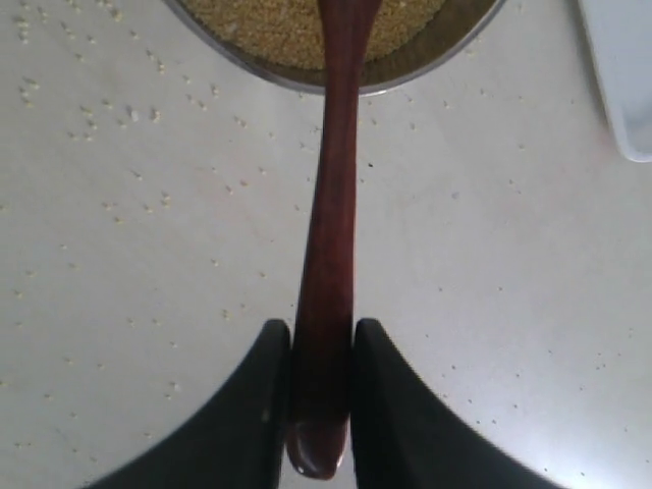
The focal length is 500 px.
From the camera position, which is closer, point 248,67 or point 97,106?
point 248,67

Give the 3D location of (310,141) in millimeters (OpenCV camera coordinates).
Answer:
(-7, -39, 236)

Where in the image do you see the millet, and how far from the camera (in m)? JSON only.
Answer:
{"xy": [276, 24], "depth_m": 0.169}

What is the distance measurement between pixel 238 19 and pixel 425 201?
0.147 metres

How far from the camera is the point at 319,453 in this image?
0.342 feet

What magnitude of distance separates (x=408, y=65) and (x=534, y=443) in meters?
0.328

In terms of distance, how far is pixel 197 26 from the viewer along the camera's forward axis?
0.145 meters

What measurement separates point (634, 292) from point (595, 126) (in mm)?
140

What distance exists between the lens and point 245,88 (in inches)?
8.56

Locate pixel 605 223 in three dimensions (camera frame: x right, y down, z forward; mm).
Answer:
(181, 0, 325)

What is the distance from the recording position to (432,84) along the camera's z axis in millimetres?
247

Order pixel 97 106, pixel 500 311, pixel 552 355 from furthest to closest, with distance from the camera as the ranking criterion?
pixel 552 355 > pixel 500 311 > pixel 97 106

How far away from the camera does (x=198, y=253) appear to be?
237 millimetres

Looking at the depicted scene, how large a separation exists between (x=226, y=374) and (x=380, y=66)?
176 millimetres

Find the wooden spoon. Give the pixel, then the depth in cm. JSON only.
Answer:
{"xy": [331, 204], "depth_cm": 11.1}

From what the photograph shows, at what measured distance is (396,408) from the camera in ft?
0.262

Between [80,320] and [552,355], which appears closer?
[80,320]

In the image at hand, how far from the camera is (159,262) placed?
232 mm

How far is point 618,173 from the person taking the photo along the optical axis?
1.028 feet
